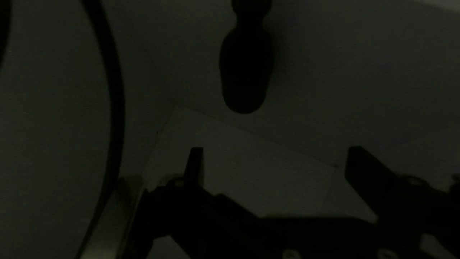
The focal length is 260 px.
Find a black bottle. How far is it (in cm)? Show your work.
Position in the image: (246, 68)
Edges: (219, 57), (274, 57)
Apparent size = 274 - 219 = 55 px
Real size ≈ 3.4 cm
Distance from the camera = focal length × real size / apparent size = 260 × 3.4 / 55 = 16.1 cm
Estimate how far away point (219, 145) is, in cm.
36.8
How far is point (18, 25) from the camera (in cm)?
13.6
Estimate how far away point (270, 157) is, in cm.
35.9
